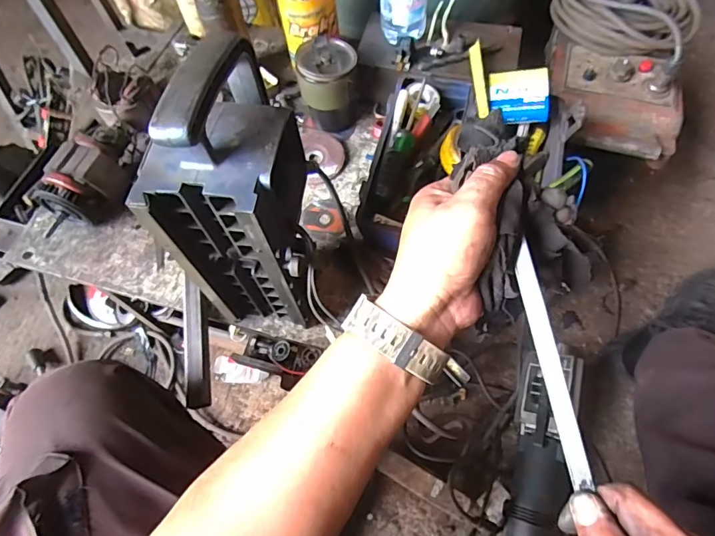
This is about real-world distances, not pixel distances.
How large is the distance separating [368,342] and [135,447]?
216mm

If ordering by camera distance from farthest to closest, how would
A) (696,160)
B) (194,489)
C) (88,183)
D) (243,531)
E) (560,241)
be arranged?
(696,160)
(88,183)
(560,241)
(194,489)
(243,531)

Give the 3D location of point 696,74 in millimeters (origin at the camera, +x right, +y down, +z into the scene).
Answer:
(827, -472, 1090)

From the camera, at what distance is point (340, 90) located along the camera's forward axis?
642mm

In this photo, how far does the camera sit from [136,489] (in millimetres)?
356

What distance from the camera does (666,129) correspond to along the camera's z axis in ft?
2.267

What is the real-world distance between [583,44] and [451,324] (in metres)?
0.672

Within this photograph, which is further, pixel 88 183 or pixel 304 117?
pixel 304 117

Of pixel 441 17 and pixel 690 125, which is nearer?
pixel 441 17

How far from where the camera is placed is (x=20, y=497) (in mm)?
317

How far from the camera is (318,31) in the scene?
2.236 feet

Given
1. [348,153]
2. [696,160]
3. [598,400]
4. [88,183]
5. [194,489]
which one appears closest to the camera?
[194,489]

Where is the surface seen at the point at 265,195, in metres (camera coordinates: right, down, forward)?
(-0.072, -0.057, 0.362)

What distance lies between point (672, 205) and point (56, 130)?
119.9cm

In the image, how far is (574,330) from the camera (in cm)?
83.8

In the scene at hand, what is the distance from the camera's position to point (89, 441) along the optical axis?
348 mm

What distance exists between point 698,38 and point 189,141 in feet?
4.497

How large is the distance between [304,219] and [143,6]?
0.880 metres

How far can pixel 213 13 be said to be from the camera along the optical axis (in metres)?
0.666

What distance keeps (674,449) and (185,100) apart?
0.656m

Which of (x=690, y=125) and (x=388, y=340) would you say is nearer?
(x=388, y=340)

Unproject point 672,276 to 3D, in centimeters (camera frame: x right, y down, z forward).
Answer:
(61.5, 1.7, 87.6)

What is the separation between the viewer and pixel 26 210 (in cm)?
72.1
